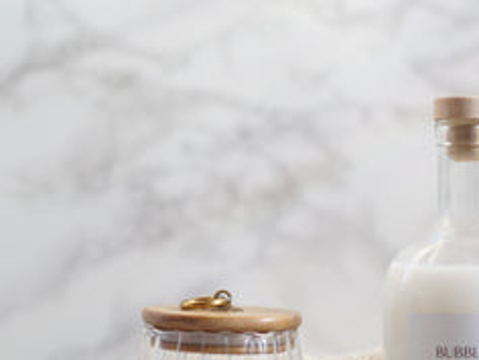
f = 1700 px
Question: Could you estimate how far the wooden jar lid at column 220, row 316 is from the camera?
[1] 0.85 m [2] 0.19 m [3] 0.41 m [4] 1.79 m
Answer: [1]

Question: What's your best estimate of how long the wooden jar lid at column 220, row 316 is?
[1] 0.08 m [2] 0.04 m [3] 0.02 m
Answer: [1]

